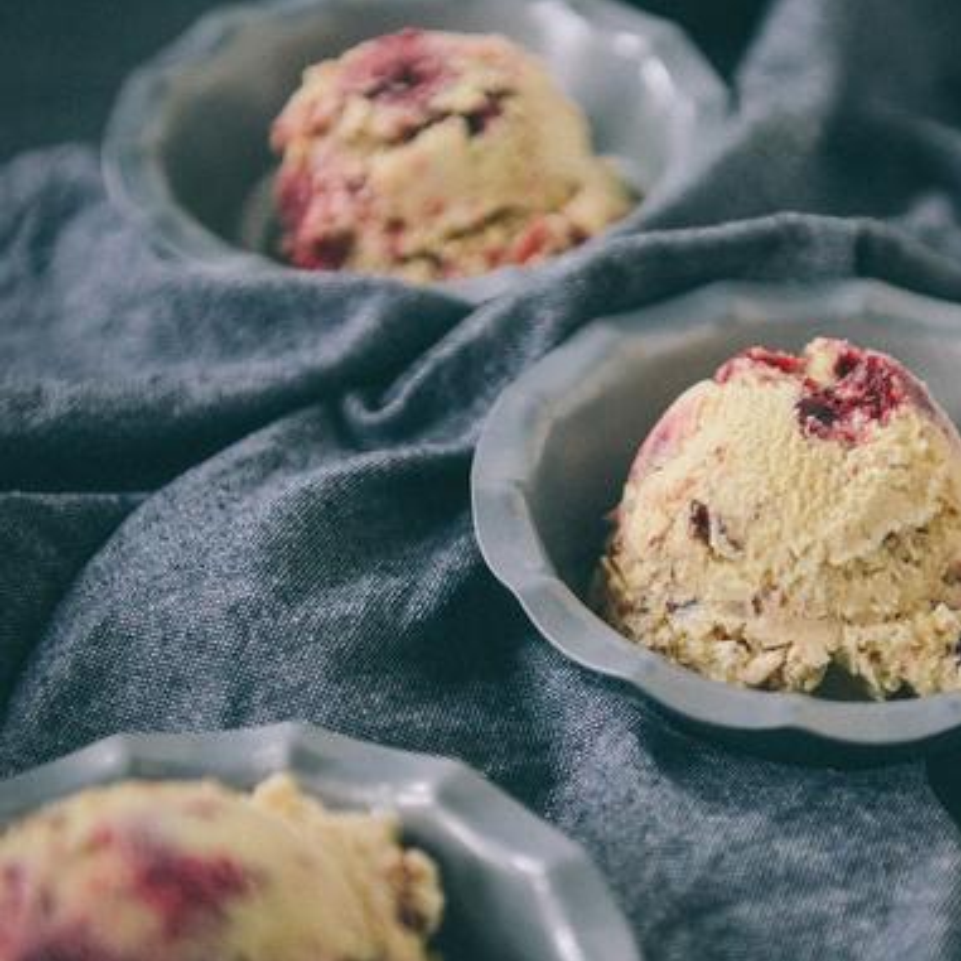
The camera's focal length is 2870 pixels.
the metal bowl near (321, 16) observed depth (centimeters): 53.5
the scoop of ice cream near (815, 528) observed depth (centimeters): 42.2
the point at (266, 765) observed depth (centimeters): 39.3
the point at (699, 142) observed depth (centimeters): 50.1
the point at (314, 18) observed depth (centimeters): 53.4
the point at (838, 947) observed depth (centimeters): 40.0
